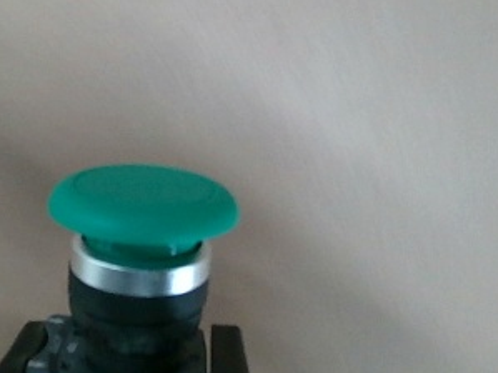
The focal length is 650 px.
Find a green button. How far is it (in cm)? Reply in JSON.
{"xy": [137, 213], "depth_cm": 12.7}
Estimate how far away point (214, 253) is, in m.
0.209
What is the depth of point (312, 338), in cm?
20.9
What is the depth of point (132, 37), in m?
0.208
